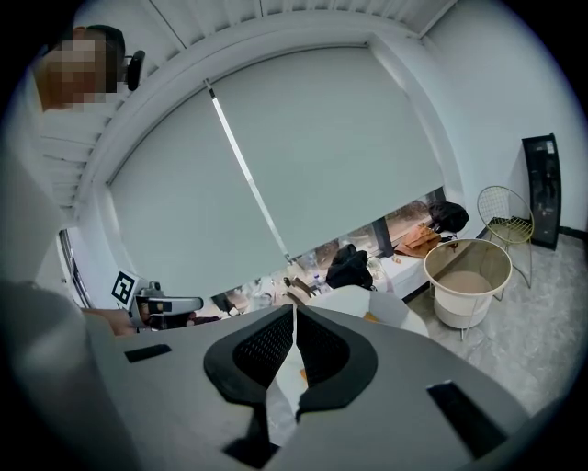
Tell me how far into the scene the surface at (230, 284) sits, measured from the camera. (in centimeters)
105.5cm.
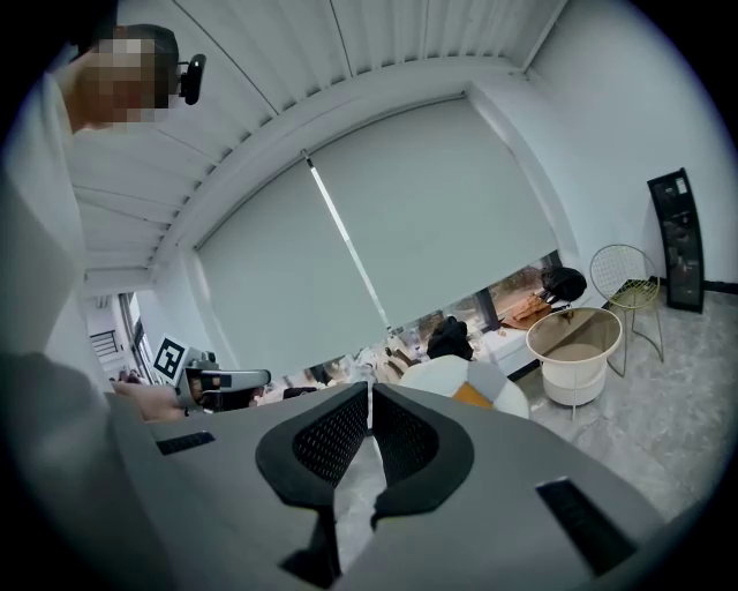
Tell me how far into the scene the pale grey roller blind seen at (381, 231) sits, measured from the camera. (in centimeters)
126.8cm.
